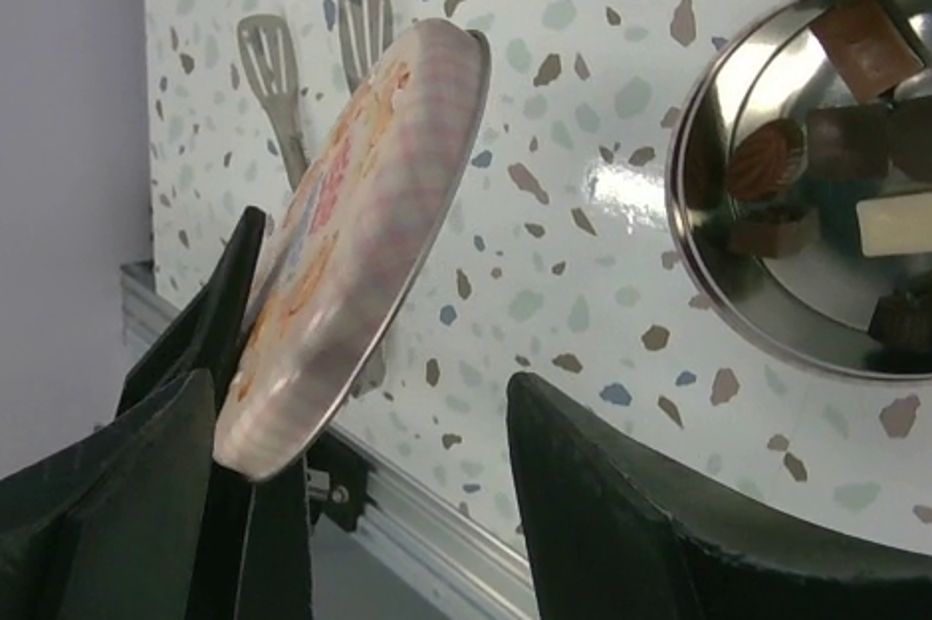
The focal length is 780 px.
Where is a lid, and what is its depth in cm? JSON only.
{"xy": [371, 203], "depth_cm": 15.5}
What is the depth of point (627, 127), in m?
0.374
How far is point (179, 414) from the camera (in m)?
0.121
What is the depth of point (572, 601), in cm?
10.3
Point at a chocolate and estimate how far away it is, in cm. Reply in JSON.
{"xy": [869, 50], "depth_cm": 27.2}
